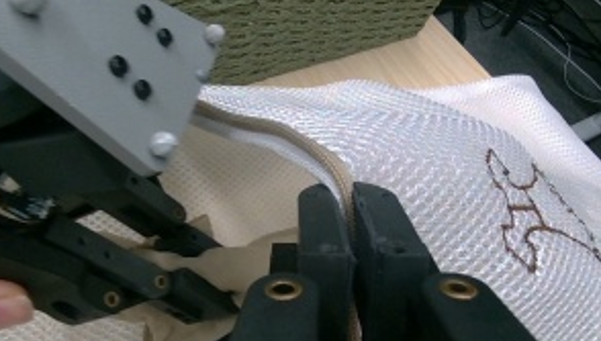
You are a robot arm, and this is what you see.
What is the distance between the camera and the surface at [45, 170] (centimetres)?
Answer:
I'd say 8.5 cm.
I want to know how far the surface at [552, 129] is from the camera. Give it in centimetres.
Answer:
That's 37.5 cm.
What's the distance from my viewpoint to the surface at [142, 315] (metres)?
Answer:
0.191 m from the camera.
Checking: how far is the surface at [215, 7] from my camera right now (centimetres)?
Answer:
It's about 27.1 cm away.
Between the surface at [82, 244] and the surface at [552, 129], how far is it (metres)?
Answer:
0.377 m or so.
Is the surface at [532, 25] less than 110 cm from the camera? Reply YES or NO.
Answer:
NO
